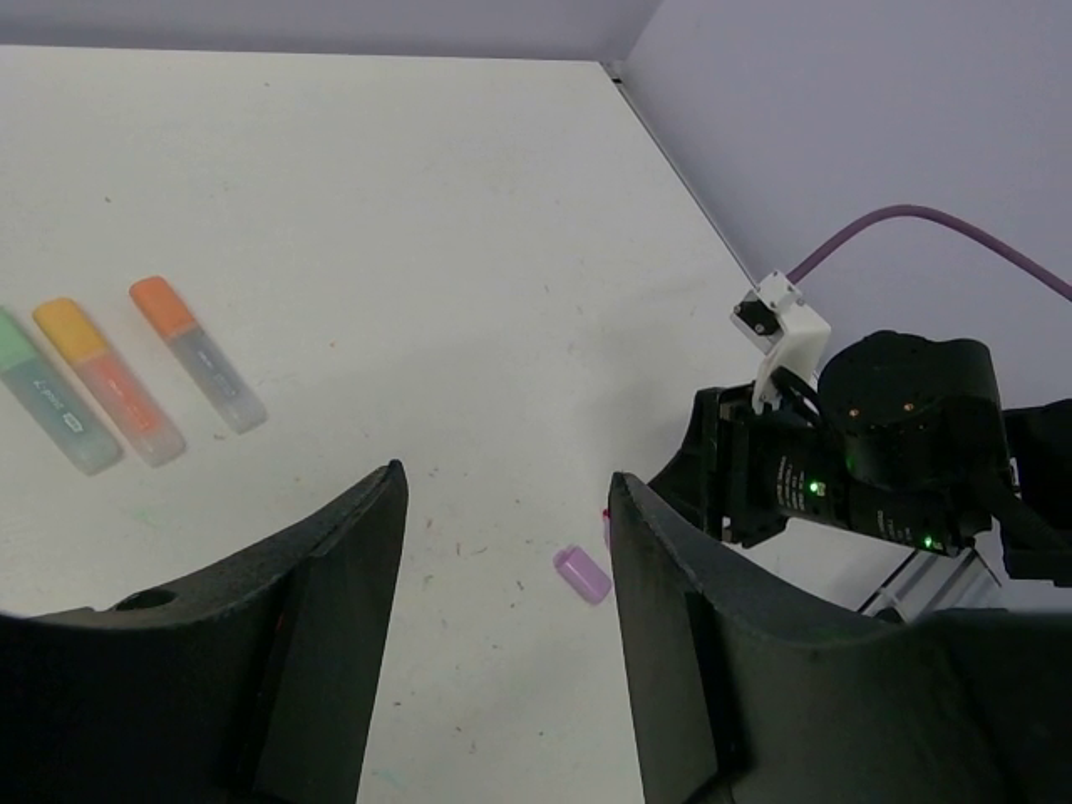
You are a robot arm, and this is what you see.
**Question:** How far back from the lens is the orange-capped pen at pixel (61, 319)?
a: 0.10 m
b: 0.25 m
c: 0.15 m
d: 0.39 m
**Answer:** d

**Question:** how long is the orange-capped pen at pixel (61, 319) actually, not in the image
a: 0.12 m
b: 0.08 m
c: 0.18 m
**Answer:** a

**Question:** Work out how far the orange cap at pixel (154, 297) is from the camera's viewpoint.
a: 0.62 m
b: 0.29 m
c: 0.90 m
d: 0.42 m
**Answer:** d

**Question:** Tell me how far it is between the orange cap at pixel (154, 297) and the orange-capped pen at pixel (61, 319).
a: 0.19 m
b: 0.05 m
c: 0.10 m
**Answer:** b

